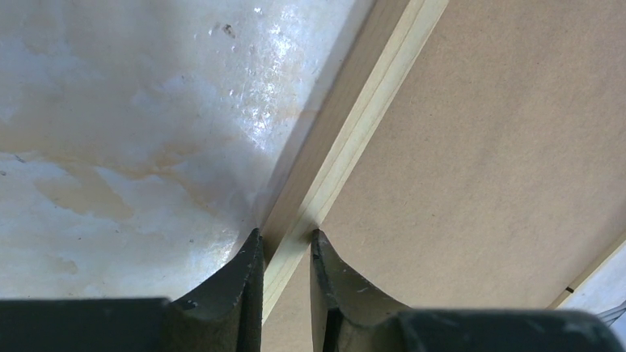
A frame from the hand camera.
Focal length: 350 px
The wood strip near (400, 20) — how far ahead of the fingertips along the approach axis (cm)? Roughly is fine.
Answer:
3 cm
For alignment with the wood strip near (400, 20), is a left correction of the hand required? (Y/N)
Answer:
N
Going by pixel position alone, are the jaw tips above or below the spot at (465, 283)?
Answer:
above
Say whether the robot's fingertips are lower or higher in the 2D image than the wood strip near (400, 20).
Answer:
lower
